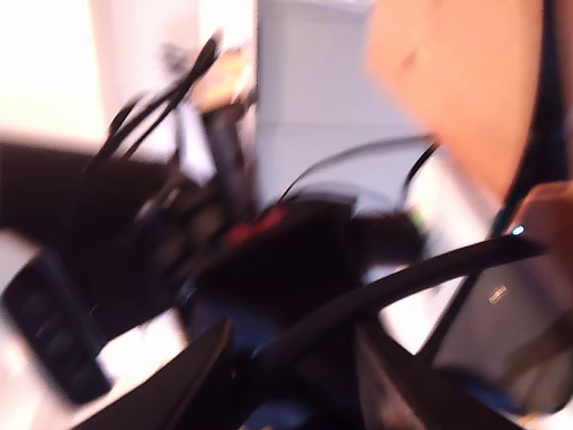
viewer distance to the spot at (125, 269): 22 cm
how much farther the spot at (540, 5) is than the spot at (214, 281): 18 cm
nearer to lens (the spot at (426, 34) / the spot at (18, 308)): the spot at (18, 308)
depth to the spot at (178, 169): 24 cm
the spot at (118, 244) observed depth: 22 cm
